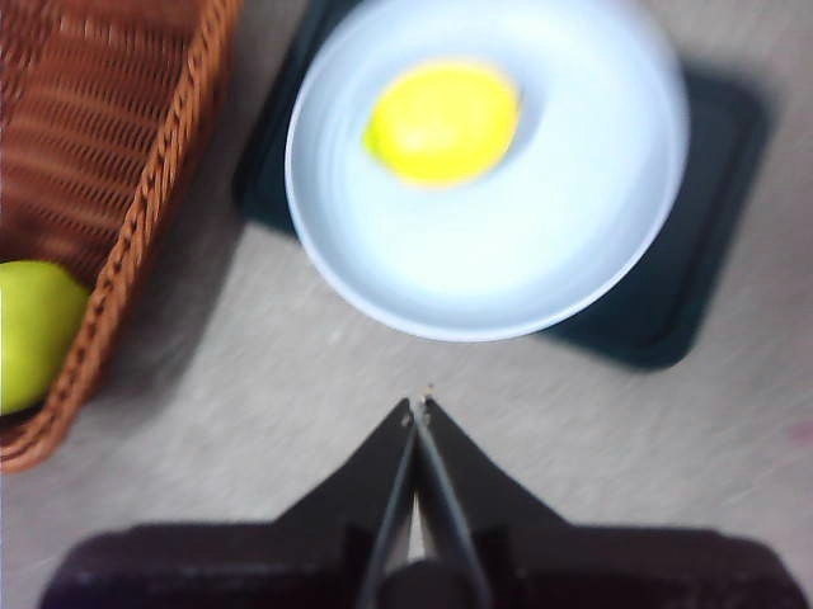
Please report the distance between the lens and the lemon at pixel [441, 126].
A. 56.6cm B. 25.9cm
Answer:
B
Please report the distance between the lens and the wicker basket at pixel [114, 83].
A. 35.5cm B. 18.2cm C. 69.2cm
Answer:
A
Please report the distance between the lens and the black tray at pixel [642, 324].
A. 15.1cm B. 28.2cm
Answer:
B
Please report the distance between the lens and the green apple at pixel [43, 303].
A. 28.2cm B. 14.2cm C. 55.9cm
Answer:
A
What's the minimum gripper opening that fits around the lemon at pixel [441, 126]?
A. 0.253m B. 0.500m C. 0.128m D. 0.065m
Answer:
D
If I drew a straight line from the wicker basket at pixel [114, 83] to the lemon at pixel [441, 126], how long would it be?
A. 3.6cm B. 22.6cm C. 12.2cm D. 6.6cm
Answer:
B
